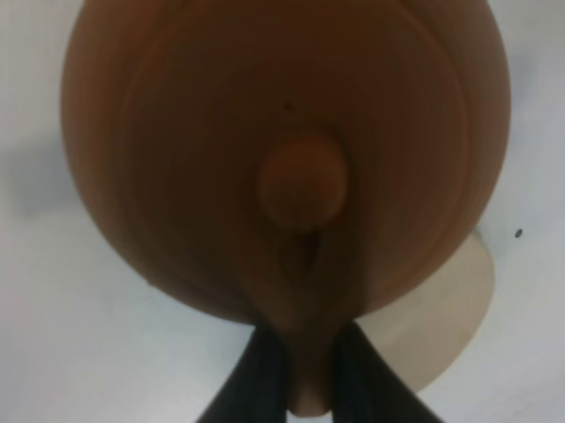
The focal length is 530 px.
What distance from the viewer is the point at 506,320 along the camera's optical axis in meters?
0.298

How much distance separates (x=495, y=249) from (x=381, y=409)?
0.656 ft

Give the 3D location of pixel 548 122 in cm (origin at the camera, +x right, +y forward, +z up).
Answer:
(11.4, 22.9, 3.9)

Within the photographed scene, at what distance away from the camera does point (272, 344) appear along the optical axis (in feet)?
0.346

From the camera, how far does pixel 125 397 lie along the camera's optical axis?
21.4 centimetres

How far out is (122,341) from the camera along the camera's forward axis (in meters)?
0.200

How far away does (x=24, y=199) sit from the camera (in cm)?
15.9

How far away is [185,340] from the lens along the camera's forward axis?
0.212 m

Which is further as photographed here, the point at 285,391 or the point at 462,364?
the point at 462,364

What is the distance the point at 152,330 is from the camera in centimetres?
20.3

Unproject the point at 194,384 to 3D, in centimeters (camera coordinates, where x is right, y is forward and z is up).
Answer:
(-3.6, 22.7, -7.2)

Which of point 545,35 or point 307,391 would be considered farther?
point 545,35

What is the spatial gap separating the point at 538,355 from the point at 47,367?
0.930 ft

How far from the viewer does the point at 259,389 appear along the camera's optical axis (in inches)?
3.50

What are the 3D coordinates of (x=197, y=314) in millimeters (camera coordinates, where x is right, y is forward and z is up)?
(-32, 208, -39)

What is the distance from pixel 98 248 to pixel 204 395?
9.1 centimetres

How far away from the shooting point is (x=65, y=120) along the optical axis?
0.150 m

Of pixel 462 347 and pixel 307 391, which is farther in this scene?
pixel 462 347

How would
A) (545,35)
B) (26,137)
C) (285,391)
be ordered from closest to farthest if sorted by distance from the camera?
1. (285,391)
2. (26,137)
3. (545,35)

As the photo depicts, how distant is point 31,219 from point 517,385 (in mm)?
308

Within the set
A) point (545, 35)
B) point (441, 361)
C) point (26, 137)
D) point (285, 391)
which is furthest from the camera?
point (441, 361)

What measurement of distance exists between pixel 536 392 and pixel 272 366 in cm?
32.6

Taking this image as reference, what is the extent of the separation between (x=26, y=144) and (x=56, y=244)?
35mm
